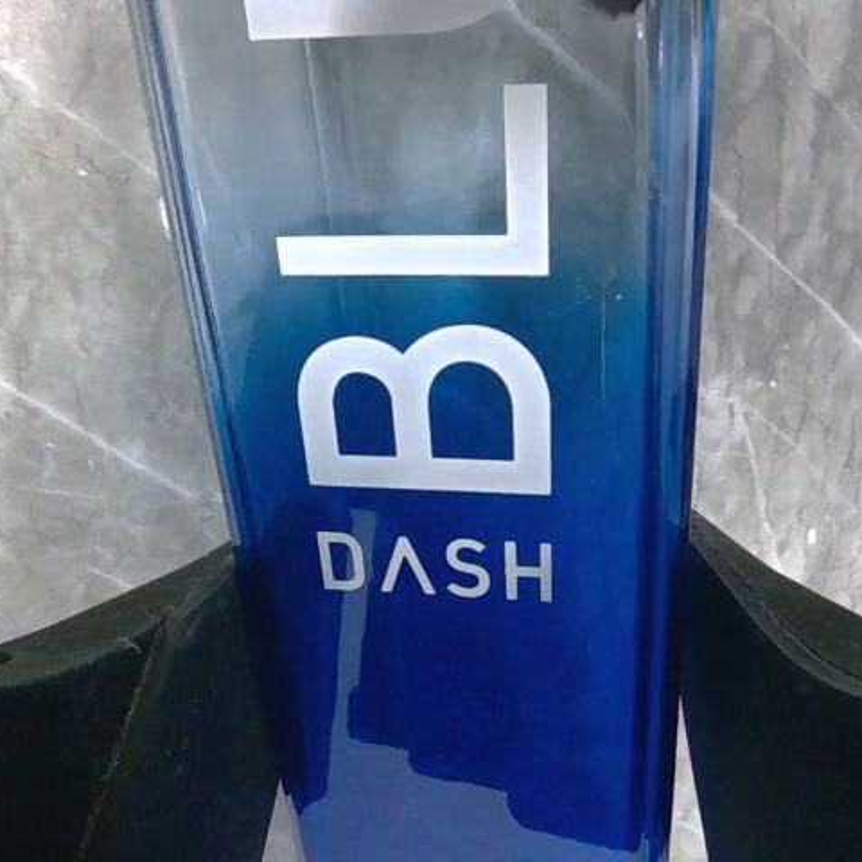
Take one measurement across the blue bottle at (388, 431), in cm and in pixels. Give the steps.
Actual size ≈ 5.7 cm
Opposite edges: (216, 431), (690, 431)
Size in pixels = 690 − 216 = 474 px
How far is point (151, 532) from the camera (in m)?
0.167
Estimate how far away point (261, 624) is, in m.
0.112
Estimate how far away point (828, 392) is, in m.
0.215
